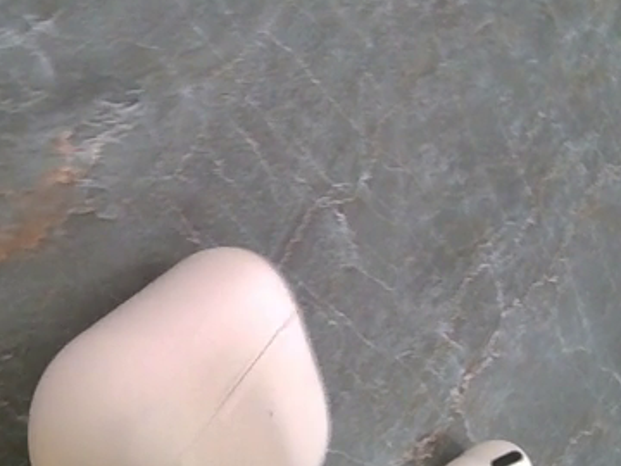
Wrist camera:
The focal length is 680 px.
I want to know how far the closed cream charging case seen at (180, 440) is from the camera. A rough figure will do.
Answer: around 8cm
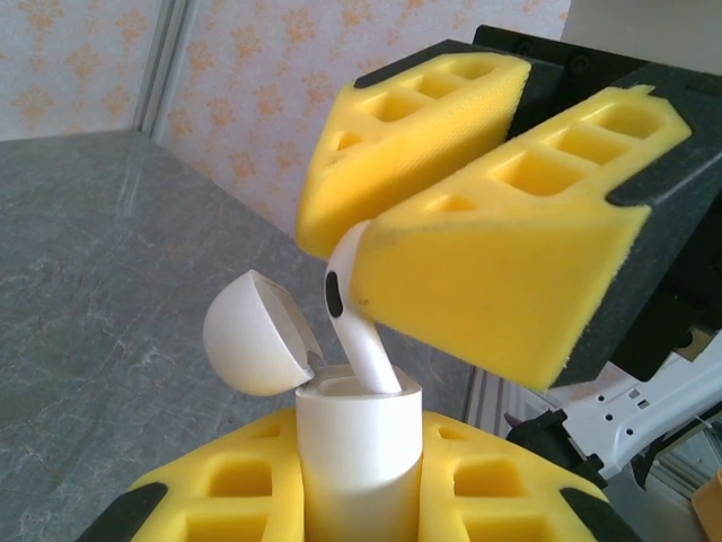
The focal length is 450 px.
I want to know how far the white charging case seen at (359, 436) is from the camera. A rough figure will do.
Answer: around 6cm
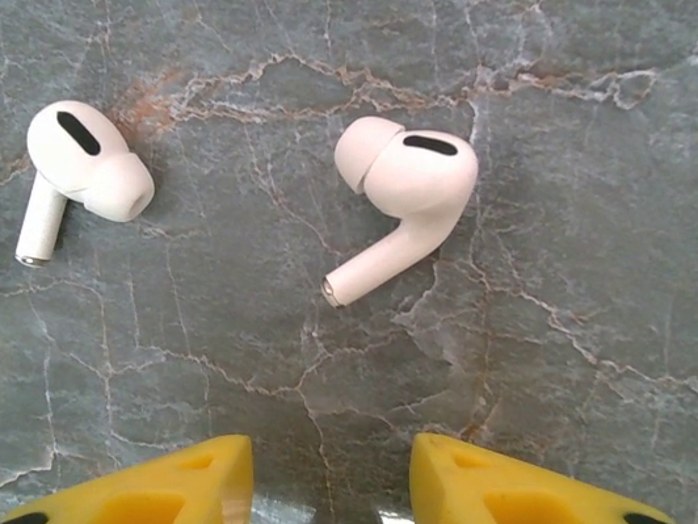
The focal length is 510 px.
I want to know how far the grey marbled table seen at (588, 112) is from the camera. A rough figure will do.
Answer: around 8cm
